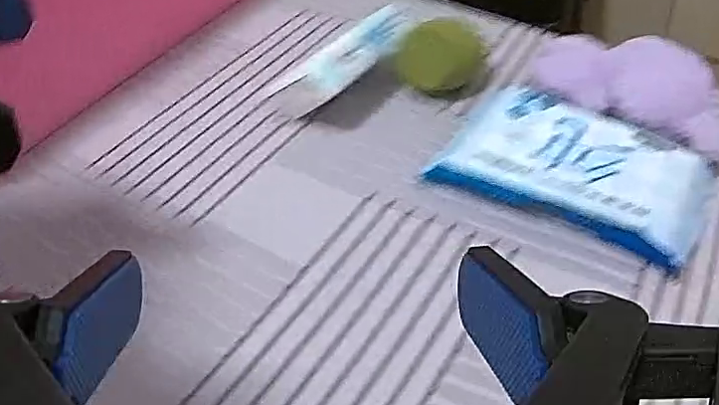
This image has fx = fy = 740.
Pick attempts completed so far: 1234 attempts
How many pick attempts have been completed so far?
1234 attempts have been completed so far.
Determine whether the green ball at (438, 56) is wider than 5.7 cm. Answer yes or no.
no
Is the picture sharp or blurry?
Rather blurry, especially the objects.
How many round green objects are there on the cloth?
There is one round green object.
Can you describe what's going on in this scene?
A gripper with two blue-padded fingers is held over a surface covered in a pale, striped cloth. A blue and white pack, a smaller pale packet, a round green object and something puffy and light purple sit towards the far side. A pink surface fills the upper left corner.
